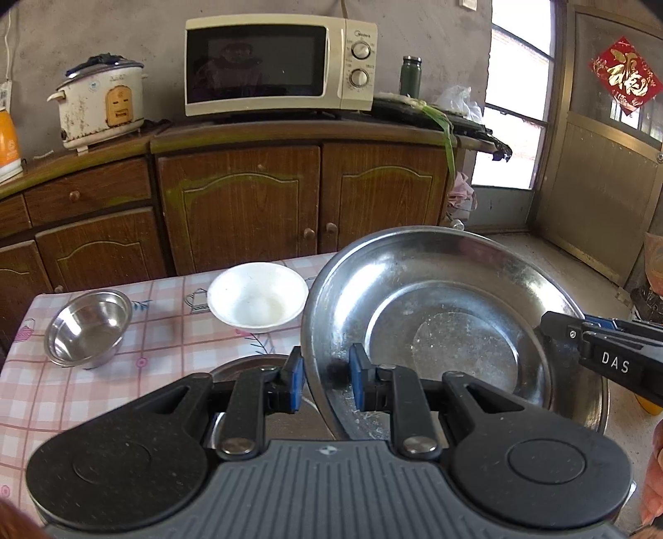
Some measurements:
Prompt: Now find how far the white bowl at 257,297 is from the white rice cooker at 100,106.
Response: 0.665 m.

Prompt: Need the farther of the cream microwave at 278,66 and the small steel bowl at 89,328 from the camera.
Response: The cream microwave.

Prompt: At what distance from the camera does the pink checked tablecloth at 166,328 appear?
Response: 0.442 m.

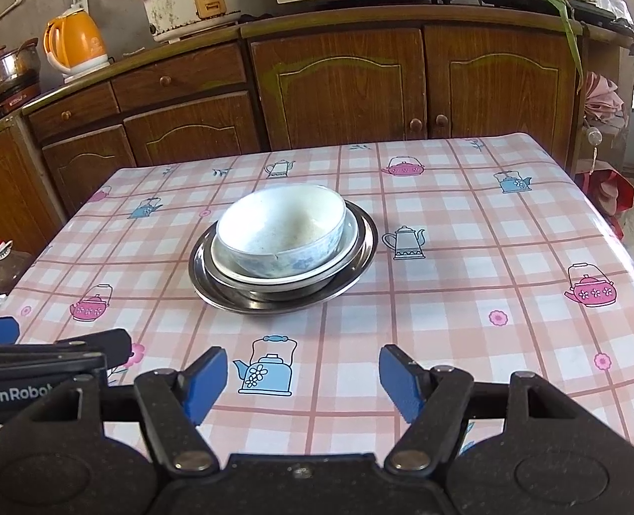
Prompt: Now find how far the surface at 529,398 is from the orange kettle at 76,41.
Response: 1.222 m.

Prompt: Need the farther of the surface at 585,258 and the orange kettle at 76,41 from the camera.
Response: The orange kettle at 76,41.

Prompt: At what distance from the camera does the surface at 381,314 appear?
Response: 0.336 m.

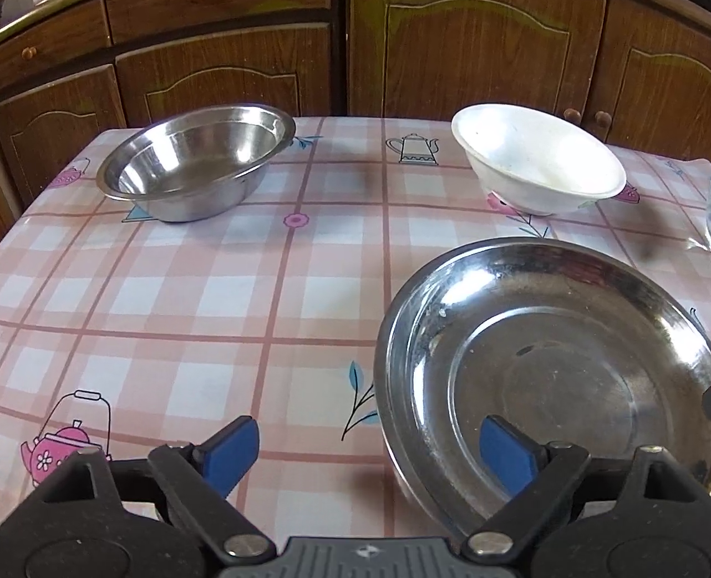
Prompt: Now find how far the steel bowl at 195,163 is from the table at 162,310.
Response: 0.165 m.

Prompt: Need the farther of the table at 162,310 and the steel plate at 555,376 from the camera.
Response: The table.

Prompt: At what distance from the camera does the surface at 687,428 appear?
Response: 0.167 m.

